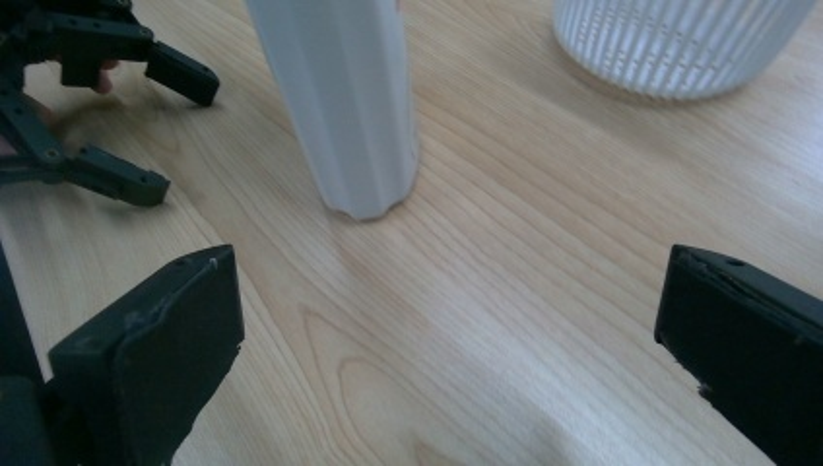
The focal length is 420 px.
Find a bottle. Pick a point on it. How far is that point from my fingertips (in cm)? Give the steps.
Where the fingertips would meet: pixel (444, 257), depth ≈ 11.2 cm
Bottle: pixel (332, 41), depth ≈ 13.7 cm
Ahead = object depth − fingertip depth = 13.7 − 11.2 = 2.5 cm
Right of the fingertips ≈ -3.4 cm
Down from the fingertips ≈ -6.9 cm
Total distance = √(ahead² + right² + down²) = √(2.5² + (-3.4)² + (-6.9)²) = 8.1 cm
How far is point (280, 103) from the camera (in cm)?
26.7
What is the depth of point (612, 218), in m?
0.192
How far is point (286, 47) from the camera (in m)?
0.140
